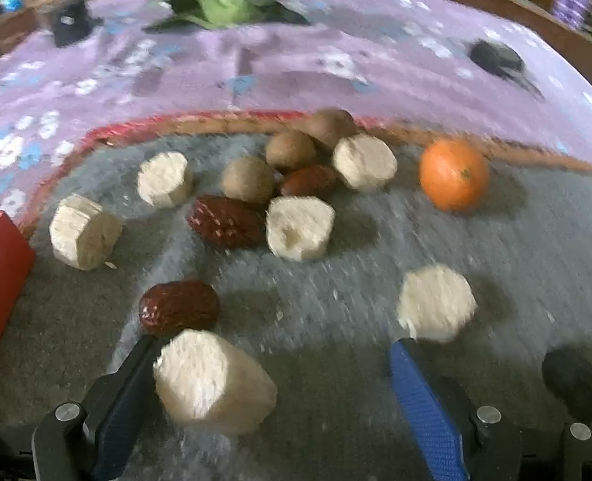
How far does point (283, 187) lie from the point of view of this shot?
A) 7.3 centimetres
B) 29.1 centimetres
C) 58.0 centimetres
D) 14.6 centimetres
D)
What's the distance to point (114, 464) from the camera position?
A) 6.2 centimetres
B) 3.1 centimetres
A)
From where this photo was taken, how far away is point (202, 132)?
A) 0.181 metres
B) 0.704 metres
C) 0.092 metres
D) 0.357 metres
A)
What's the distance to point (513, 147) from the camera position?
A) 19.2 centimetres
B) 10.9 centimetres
A)
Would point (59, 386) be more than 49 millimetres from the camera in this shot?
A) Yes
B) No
A)
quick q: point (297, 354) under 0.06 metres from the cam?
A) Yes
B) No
B)
